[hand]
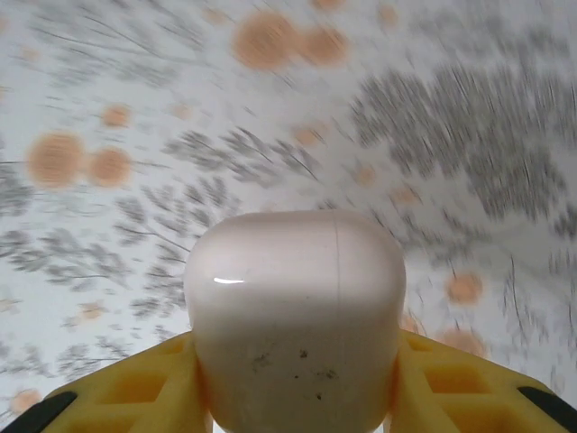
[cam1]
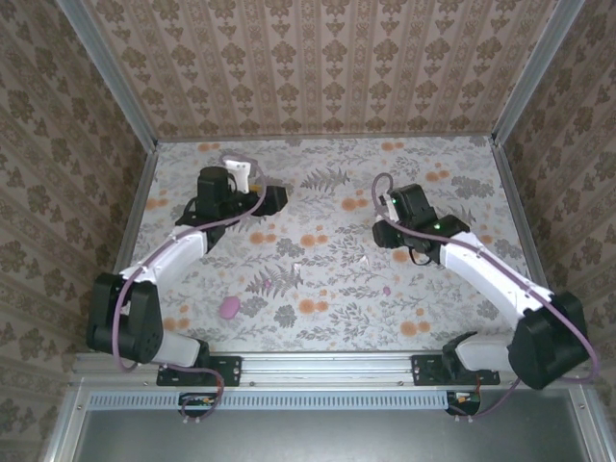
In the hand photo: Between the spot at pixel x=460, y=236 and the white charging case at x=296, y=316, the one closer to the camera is the white charging case at x=296, y=316.
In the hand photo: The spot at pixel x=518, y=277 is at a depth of 213 millimeters.
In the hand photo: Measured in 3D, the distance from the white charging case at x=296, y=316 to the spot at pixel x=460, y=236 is 193 millimeters.
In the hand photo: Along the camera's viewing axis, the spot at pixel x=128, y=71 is 257 millimeters out.
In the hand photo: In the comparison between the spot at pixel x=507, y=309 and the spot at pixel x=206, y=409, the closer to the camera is the spot at pixel x=206, y=409.
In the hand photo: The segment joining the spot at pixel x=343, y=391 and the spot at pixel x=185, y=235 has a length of 190 millimeters.
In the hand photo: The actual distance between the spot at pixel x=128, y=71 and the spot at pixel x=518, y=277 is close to 300 millimeters.
